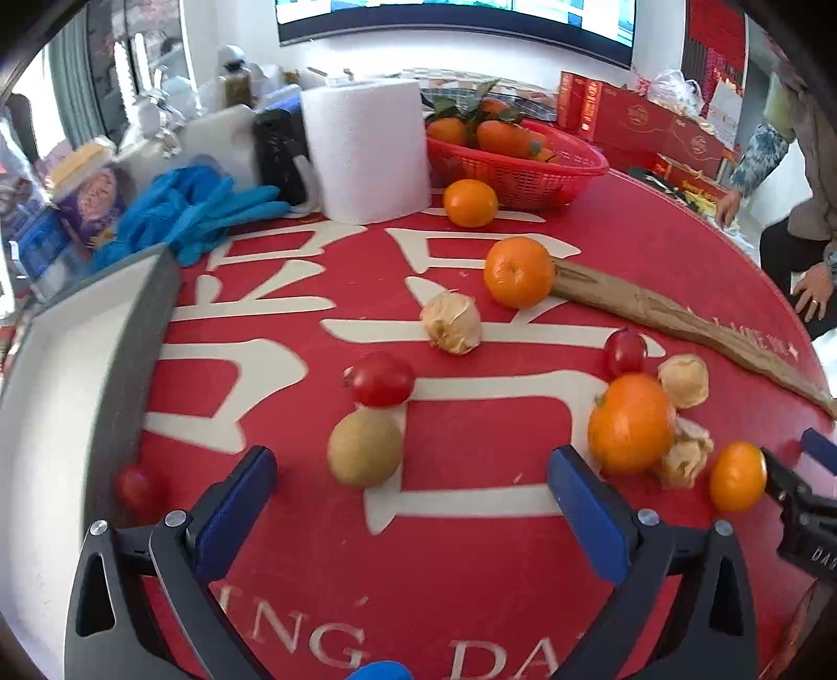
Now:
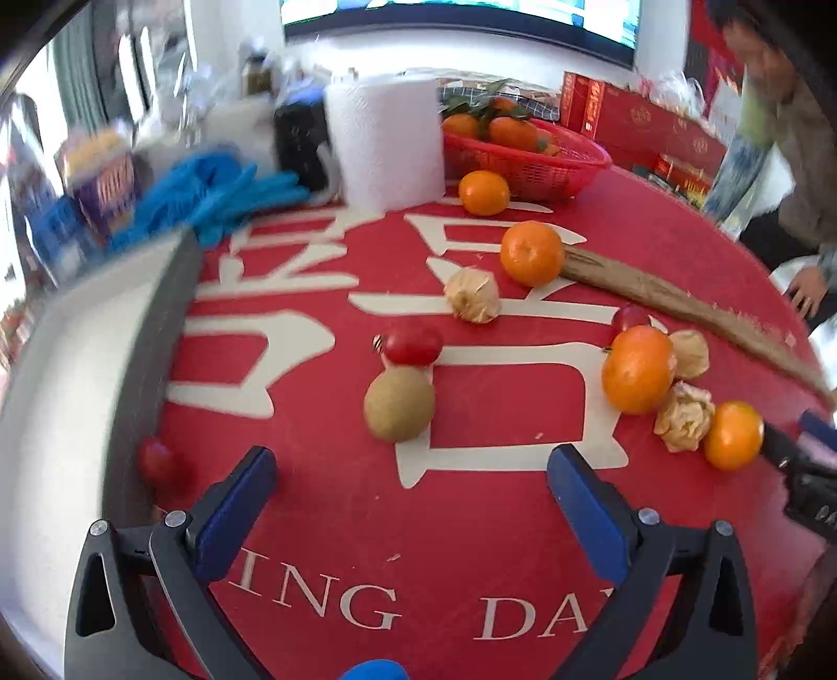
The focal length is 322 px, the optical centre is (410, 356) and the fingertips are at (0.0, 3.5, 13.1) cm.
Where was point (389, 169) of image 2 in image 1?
[370, 179]
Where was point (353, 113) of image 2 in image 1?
[332, 120]
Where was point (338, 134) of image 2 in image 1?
[317, 143]
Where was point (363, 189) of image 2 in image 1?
[344, 200]
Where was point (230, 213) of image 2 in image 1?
[208, 229]
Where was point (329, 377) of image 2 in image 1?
[299, 411]
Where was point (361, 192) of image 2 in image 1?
[341, 204]
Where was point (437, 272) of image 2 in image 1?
[416, 293]
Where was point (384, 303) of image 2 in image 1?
[358, 329]
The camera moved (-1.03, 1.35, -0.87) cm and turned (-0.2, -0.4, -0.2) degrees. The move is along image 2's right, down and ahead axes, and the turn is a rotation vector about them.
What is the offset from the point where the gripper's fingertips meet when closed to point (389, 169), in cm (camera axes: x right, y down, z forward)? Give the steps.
In image 1: (370, 179)
Lens distortion: too large to triangulate
Depth: about 19.5 cm
Right of the camera: about -1.5 cm
Down from the camera: about -12.9 cm
Offset = (right, down, depth) - fingertips = (-1.5, -12.9, 19.5) - (0.0, 3.5, 13.1) = (-1.5, -16.4, 6.4) cm
If I closed now, would that point be between the fingertips? no
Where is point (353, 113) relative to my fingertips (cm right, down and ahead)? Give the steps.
In image 1: (332, 120)
Lens distortion: too large to triangulate
Depth: about 16.0 cm
Right of the camera: about -3.6 cm
Down from the camera: about -15.5 cm
Offset = (right, down, depth) - fingertips = (-3.6, -15.5, 16.0) - (0.0, 3.5, 13.1) = (-3.6, -19.0, 2.9) cm
If I closed now, would that point be between the fingertips? no
